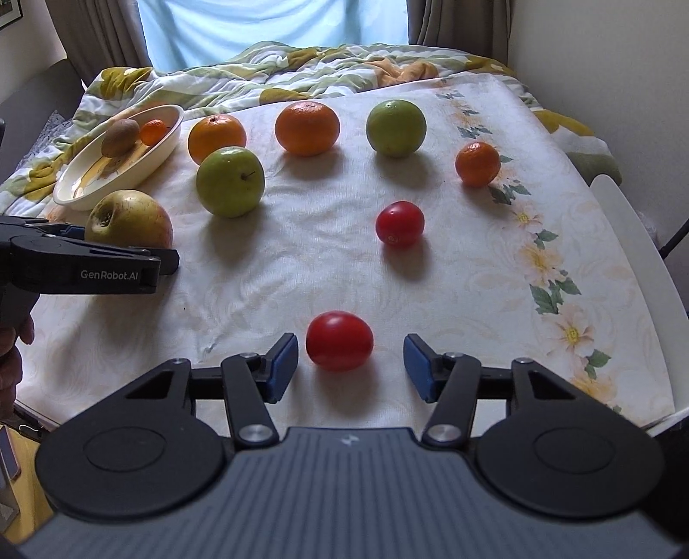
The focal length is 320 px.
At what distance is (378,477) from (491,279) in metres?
0.164

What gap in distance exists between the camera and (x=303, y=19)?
3.816 ft

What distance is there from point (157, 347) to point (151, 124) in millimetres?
286

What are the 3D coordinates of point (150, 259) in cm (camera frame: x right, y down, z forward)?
(-10.8, -0.3, 15.2)

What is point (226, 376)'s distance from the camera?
8.2cm

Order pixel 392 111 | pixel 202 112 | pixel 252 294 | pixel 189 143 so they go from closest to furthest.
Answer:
pixel 252 294 < pixel 392 111 < pixel 189 143 < pixel 202 112

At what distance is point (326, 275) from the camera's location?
0.196 meters

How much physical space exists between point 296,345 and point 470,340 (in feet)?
0.301

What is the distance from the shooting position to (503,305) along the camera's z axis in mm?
172

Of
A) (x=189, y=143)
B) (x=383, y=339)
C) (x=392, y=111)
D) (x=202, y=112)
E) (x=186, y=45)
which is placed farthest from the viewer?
(x=186, y=45)

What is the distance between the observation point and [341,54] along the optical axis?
0.935 meters

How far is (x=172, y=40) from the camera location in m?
1.151

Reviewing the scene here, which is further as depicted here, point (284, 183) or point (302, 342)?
point (284, 183)

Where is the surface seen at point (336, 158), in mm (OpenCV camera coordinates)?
(-10, -93, 272)

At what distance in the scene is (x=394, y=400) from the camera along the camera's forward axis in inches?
5.74

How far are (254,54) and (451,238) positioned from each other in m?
1.229

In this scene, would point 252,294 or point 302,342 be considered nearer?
point 302,342

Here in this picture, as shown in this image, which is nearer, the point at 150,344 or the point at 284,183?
the point at 150,344

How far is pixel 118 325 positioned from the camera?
18.2cm

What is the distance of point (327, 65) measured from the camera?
0.913 meters

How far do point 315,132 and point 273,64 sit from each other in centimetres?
94.9

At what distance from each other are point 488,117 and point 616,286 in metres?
0.232

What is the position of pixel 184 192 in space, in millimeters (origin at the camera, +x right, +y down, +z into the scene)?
(-150, -66, 264)
